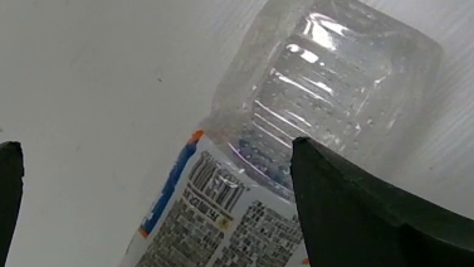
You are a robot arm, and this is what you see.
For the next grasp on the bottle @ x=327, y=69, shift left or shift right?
Right.
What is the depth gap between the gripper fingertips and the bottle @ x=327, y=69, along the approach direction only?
1.1 inches.
